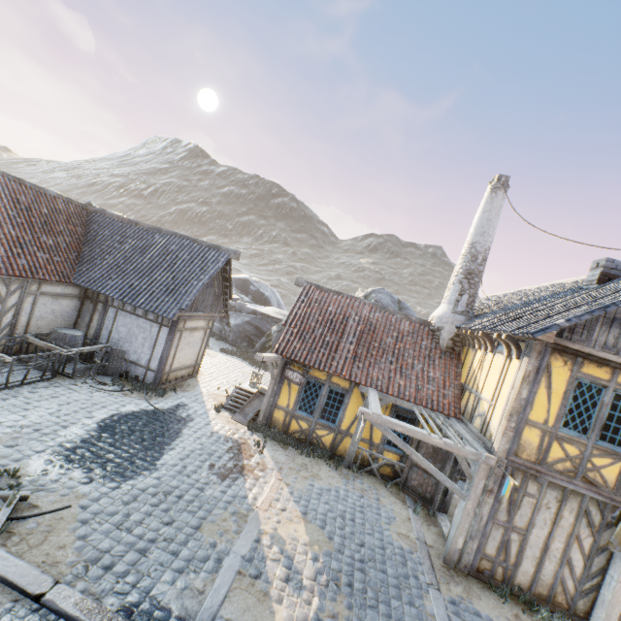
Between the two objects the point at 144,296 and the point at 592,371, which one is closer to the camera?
the point at 592,371

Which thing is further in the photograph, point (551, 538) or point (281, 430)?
point (281, 430)

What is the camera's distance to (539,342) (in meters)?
7.36

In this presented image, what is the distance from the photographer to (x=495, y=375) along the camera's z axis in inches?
345

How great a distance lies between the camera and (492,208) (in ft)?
39.8

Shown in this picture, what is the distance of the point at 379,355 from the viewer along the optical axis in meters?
11.6

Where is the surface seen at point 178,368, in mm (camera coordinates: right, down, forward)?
(-5519, 2406, 12938)

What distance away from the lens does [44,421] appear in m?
7.98

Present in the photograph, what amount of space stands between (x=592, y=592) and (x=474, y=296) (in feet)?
28.2

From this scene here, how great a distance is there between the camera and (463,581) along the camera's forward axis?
722 centimetres

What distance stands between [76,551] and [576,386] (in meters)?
10.4

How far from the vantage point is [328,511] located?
812 cm

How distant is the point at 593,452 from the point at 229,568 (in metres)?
8.21

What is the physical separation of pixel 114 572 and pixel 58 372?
8.14 metres

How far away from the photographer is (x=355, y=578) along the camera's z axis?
632 centimetres

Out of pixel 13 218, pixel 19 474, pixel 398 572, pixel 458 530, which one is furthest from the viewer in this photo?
pixel 13 218

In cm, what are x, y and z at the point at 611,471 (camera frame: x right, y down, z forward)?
(683, 364, 704)

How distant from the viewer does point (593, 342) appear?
694 centimetres

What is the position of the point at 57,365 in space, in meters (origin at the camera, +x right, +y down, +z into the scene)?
(-8.96, 1.94, 11.01)

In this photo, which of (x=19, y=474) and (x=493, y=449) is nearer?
(x=19, y=474)

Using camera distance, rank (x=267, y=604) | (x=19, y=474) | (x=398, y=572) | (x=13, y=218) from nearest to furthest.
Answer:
(x=267, y=604), (x=19, y=474), (x=398, y=572), (x=13, y=218)

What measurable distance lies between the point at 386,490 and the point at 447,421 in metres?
3.08

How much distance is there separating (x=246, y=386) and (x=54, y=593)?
9.06m
